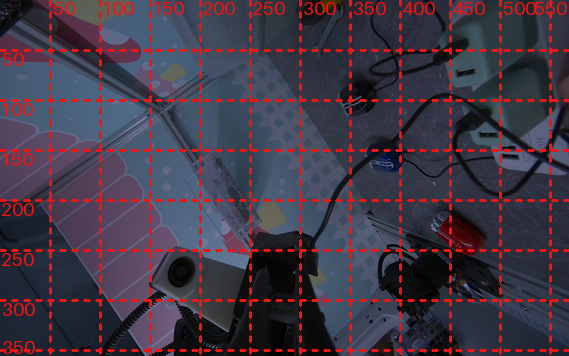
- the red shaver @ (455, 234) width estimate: 1.9 in
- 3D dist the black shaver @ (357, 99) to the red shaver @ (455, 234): 10.6 in
